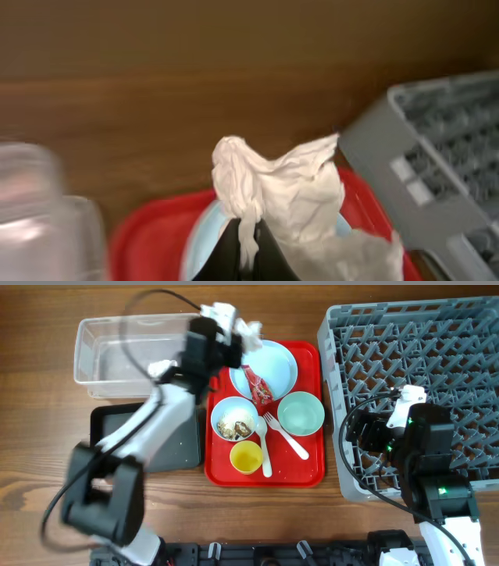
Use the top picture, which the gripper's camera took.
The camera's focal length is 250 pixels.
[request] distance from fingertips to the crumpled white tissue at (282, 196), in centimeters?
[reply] 4.3 cm
